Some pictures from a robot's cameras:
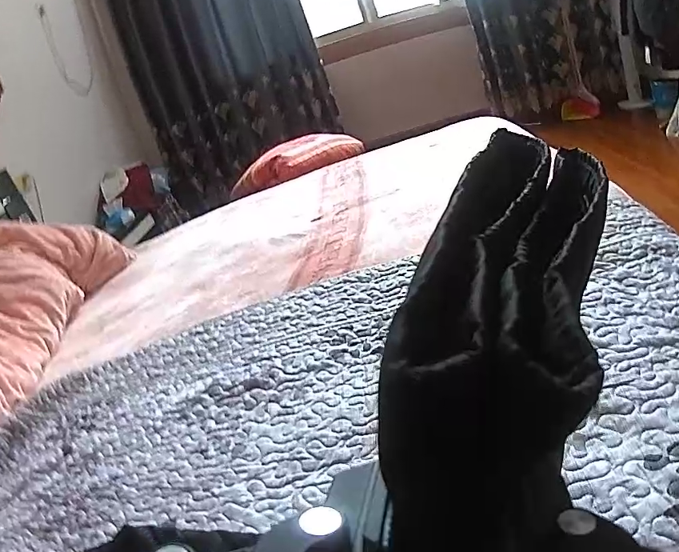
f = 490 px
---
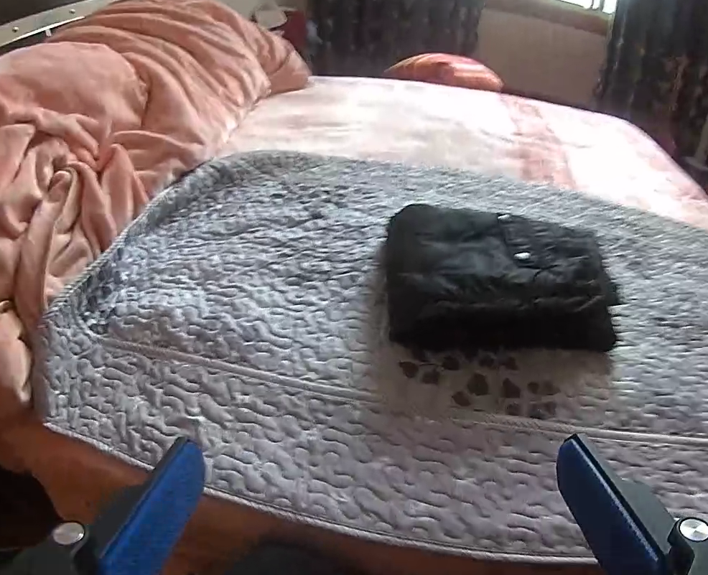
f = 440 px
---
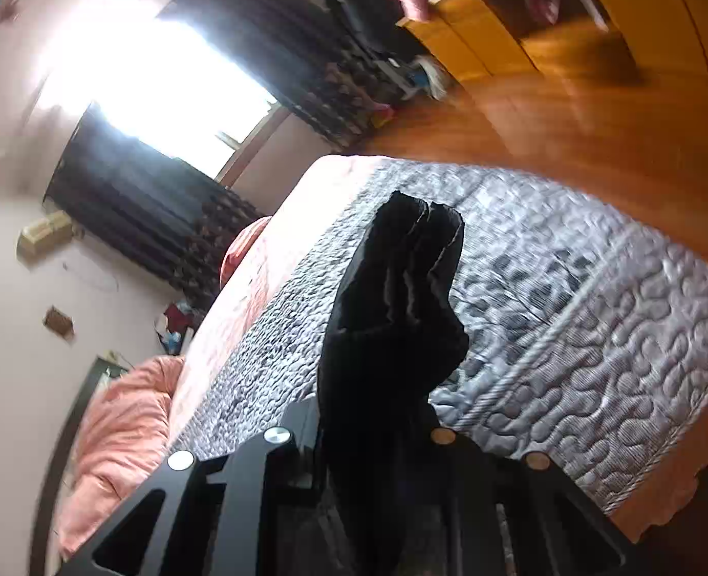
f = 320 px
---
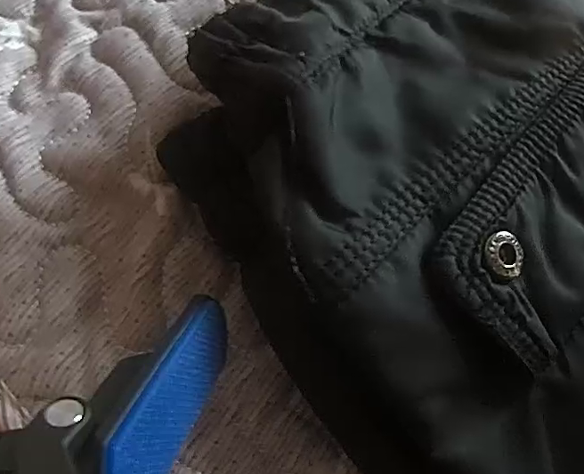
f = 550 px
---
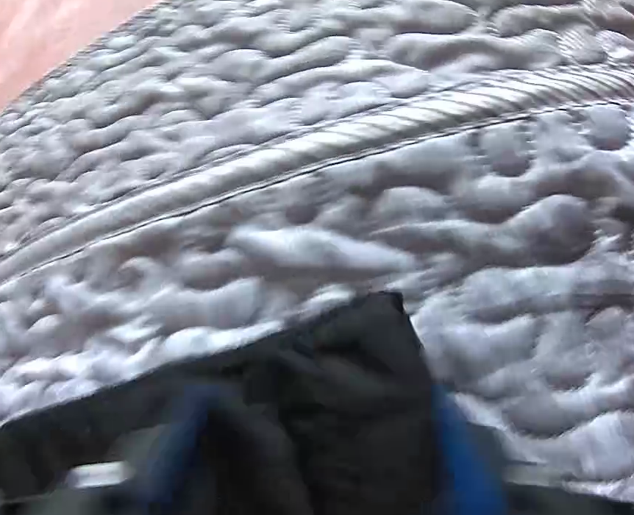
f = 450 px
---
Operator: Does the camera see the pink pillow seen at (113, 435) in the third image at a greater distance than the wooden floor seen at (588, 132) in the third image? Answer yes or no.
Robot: Yes.
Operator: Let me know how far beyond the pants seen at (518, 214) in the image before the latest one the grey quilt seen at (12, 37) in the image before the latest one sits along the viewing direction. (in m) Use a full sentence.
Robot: Compared with the pants seen at (518, 214) in the image before the latest one, the grey quilt seen at (12, 37) in the image before the latest one is farther from the lens by 0.05 meters.
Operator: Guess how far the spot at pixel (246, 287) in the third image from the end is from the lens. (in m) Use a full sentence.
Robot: Judging by eye, the spot at pixel (246, 287) in the third image from the end is 1.23 meters from the camera.
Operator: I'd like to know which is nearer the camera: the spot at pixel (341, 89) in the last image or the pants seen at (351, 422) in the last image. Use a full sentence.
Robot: Looking at the spot at pixel (341, 89) in the last image and the pants seen at (351, 422) in the last image, what sits nearer the lens is the pants seen at (351, 422) in the last image.
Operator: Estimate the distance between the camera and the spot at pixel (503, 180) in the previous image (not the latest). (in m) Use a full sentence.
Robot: The spot at pixel (503, 180) in the previous image (not the latest) appears at a camera distance of 0.13 meters.
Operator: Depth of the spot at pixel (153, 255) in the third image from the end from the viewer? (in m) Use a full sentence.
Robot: Measured from the camera, the spot at pixel (153, 255) in the third image from the end is 2.97 meters away.
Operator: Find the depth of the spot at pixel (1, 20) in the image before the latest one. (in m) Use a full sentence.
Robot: The distance between the lens and the spot at pixel (1, 20) in the image before the latest one is 0.17 meters.
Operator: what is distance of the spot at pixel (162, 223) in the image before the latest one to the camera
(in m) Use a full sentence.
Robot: Measured from the camera, the spot at pixel (162, 223) in the image before the latest one is 0.15 meters away.
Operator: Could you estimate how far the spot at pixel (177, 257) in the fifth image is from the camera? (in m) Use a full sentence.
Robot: The camera is separated from the spot at pixel (177, 257) in the fifth image by 0.17 meters.
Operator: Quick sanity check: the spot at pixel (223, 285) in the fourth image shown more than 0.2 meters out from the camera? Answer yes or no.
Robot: No.
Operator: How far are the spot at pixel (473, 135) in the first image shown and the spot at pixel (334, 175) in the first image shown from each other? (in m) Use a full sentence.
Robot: The straight-line distance between the spot at pixel (473, 135) in the first image shown and the spot at pixel (334, 175) in the first image shown is 0.46 meters.
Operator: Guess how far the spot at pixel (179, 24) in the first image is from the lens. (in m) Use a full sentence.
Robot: Measured from the camera, the spot at pixel (179, 24) in the first image is 2.94 meters away.
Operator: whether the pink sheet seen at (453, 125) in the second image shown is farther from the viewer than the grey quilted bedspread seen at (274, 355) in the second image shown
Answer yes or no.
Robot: Yes.
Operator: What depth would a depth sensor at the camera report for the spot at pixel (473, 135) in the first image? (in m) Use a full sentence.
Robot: The distance from the camera to the spot at pixel (473, 135) in the first image is 1.44 meters.
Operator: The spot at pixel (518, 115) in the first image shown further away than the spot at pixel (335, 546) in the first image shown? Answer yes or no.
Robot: Yes.
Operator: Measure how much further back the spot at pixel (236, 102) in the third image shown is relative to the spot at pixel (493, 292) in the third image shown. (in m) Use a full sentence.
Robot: The range offset of the spot at pixel (236, 102) in the third image shown beyond the spot at pixel (493, 292) in the third image shown is 2.46 meters.
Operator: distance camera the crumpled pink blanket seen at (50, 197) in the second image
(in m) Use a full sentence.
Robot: From where the picture was taken, the crumpled pink blanket seen at (50, 197) in the second image is about 0.53 meters away.
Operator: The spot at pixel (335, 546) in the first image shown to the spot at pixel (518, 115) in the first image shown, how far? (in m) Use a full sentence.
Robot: The distance separating the spot at pixel (335, 546) in the first image shown and the spot at pixel (518, 115) in the first image shown is roughly 3.45 meters.
